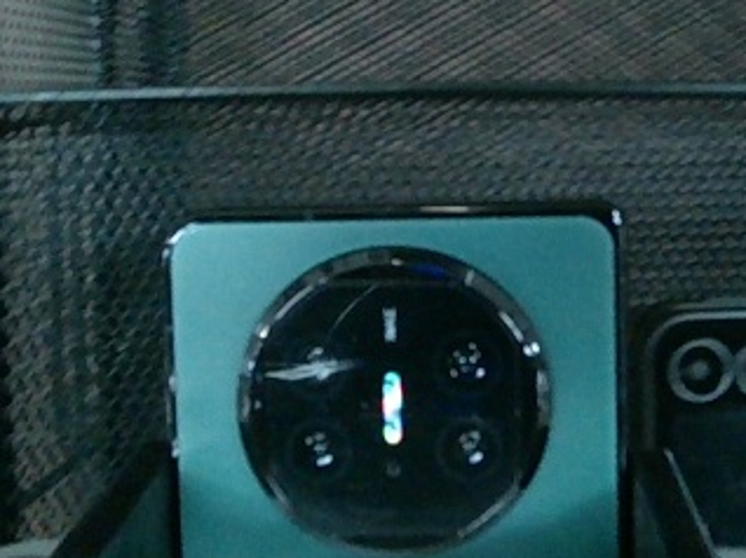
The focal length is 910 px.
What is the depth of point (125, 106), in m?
0.15
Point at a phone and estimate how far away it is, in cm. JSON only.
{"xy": [397, 383], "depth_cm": 13.9}
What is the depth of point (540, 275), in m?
0.14
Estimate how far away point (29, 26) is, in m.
0.20
